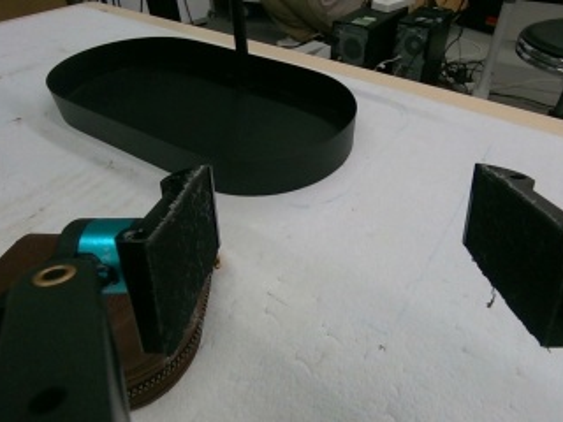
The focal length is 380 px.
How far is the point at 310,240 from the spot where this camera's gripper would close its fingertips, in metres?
0.12

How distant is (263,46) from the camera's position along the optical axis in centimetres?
51.0

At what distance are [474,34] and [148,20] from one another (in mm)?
2393

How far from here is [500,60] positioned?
1.97 metres

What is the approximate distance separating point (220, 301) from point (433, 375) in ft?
0.36

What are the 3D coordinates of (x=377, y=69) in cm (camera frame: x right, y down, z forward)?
(42.6, -62.7, 165.9)

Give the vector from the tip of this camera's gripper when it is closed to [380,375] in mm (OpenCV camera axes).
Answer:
(27, 68, 58)

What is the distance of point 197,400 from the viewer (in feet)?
0.55

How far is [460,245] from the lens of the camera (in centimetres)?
22.2

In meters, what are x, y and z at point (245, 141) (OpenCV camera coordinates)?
(-0.029, -0.057, 0.319)

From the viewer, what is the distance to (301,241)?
0.23m

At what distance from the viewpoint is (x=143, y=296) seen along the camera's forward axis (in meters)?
0.08

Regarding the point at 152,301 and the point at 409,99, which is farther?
the point at 409,99

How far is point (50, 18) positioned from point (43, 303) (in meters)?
0.69

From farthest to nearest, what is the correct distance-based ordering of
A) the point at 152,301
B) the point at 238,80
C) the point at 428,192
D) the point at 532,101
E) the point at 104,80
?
1. the point at 532,101
2. the point at 104,80
3. the point at 238,80
4. the point at 428,192
5. the point at 152,301

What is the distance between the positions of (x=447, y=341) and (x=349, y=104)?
205 millimetres

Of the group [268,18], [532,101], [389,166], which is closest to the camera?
[389,166]

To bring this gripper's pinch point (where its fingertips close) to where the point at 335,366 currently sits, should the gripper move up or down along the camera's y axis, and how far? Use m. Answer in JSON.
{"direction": "down", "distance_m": 0.065}

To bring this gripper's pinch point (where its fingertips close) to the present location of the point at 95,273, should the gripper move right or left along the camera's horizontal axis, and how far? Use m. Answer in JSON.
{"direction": "left", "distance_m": 0.051}

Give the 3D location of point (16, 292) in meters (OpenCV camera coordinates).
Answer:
(-0.044, 0.014, 0.067)

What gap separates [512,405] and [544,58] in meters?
0.91

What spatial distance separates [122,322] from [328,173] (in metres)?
0.17

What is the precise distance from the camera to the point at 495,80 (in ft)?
5.99

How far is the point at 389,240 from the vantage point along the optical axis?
0.23 meters

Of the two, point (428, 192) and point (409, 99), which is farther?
point (409, 99)

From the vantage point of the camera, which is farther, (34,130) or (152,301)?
(34,130)

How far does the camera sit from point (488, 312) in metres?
0.19
